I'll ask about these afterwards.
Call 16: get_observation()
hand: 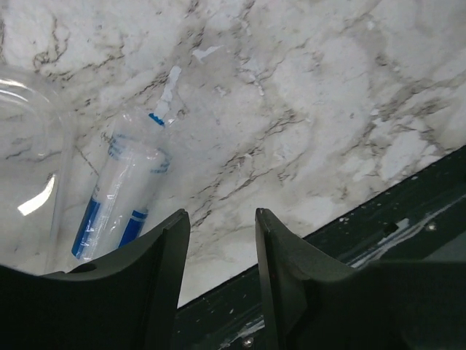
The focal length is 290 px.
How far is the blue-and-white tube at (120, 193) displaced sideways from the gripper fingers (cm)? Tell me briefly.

Best guess: 5.7 cm left.

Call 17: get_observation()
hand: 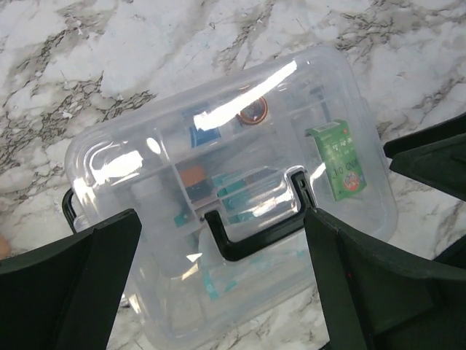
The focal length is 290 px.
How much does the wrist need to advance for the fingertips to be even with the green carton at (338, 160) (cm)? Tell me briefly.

Roughly 7.2 cm ahead of the tips.

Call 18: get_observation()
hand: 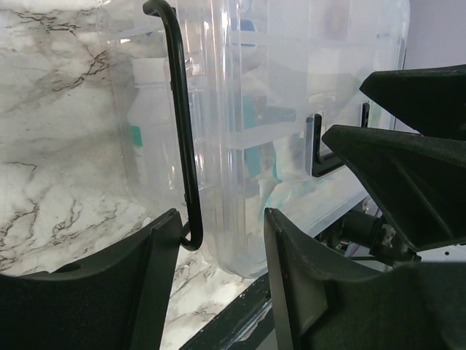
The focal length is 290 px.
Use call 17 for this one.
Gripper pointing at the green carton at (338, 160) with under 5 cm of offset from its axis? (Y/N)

N

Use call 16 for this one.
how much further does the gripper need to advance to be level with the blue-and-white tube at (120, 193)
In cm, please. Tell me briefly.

Approximately 1.5 cm.

